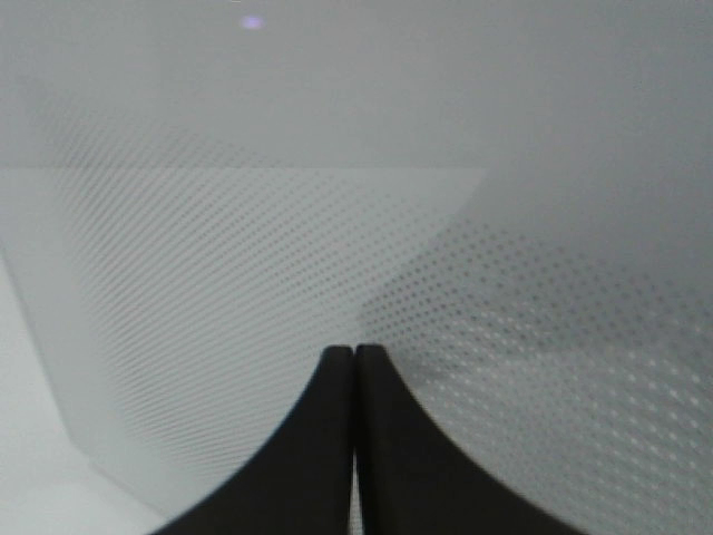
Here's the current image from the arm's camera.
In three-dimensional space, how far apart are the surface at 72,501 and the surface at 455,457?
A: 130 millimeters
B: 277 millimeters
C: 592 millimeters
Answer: B
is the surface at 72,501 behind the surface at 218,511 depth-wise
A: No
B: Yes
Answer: B
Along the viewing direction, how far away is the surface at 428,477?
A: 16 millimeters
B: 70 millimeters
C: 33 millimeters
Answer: B
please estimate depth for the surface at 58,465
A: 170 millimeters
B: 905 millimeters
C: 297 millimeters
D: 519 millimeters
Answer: C
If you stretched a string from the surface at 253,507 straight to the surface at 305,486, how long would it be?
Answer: 8 millimeters.
